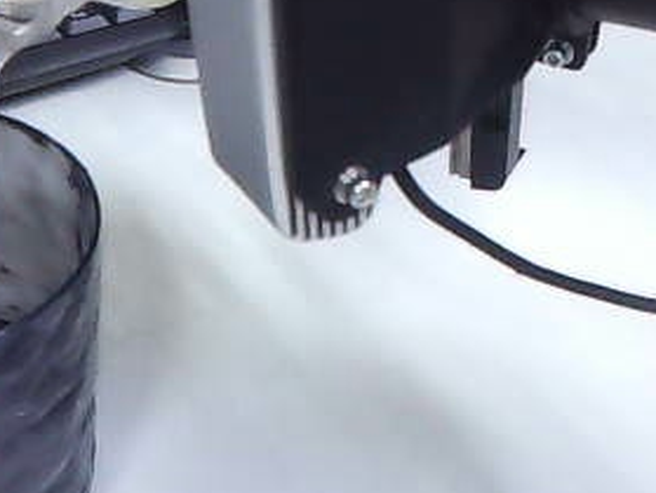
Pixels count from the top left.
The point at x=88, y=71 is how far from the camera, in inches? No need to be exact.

16 in

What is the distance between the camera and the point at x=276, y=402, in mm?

311 mm

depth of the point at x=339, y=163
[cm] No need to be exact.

17 cm

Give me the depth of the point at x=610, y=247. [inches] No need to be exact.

15 in

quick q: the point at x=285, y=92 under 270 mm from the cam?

yes

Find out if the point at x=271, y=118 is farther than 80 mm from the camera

yes

